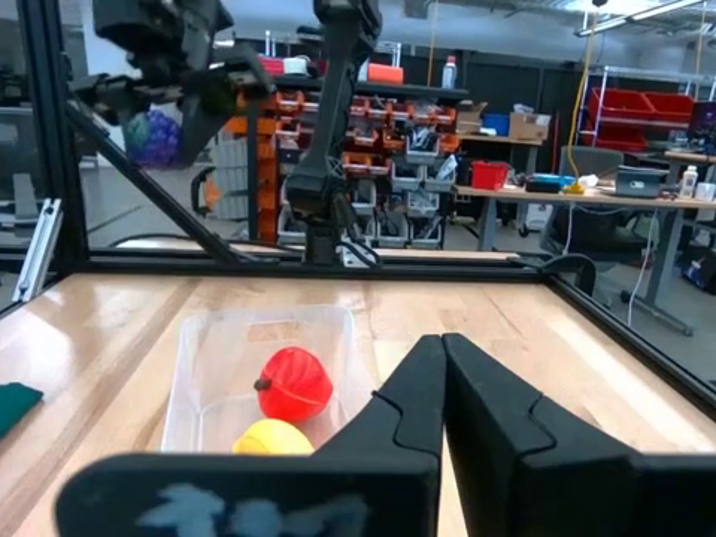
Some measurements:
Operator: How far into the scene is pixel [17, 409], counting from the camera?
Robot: About 39.5 centimeters.
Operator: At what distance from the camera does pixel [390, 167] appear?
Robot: About 217.1 centimeters.
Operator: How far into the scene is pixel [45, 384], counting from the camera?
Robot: About 44.7 centimeters.
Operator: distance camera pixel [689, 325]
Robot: About 257.7 centimeters.
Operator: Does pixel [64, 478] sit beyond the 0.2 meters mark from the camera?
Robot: Yes.
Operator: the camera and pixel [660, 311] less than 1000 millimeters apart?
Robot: No.
